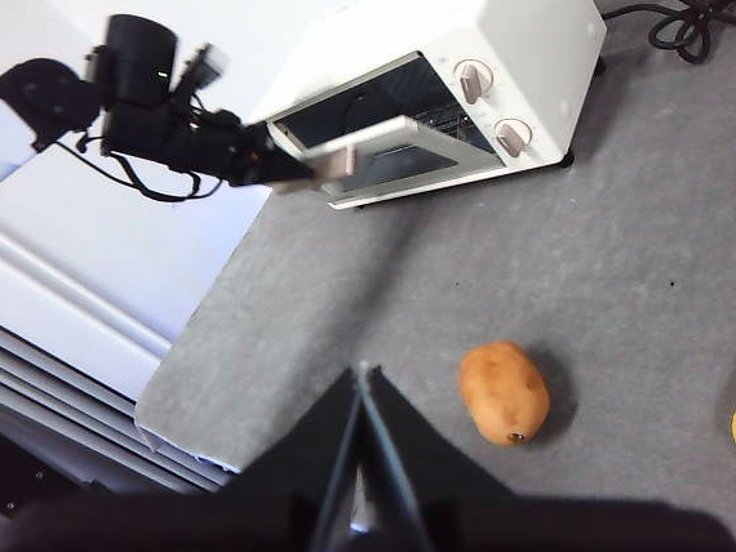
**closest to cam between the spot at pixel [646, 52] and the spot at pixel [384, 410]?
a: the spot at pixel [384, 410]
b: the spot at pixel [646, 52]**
a

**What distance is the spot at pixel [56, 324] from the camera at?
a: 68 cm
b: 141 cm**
b

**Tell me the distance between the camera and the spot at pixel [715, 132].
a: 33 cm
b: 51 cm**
b

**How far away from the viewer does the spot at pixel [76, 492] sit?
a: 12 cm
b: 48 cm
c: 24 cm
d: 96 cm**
b

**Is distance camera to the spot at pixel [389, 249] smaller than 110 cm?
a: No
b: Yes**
b

